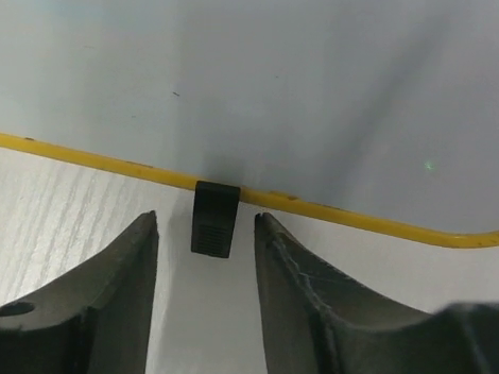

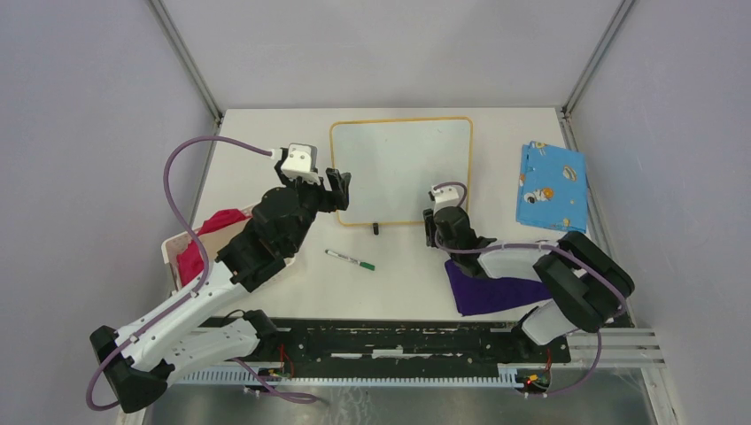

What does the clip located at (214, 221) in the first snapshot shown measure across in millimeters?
14 mm
